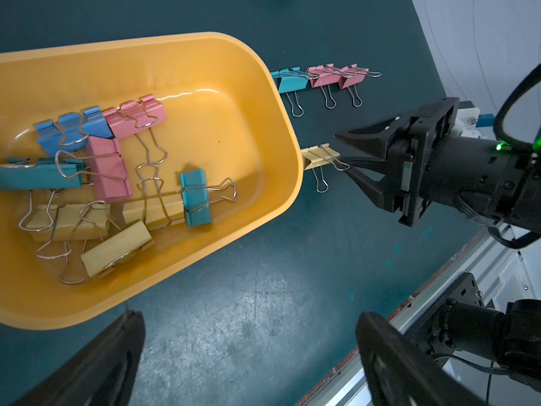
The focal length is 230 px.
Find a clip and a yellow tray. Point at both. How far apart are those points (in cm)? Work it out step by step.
Clip: pixel (18, 175), depth ≈ 16.4 cm
Yellow tray: pixel (226, 131), depth ≈ 25.6 cm
Difference in the image plane ≈ 15.0 cm
Depth difference = 25.6 − 16.4 = 9.2 cm
Distance = √(difference in the image plane² + depth difference²) = √(15.0² + 9.2²) = 17.6 cm
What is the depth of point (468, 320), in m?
0.31
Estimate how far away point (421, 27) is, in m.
0.46
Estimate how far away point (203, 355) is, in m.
0.22
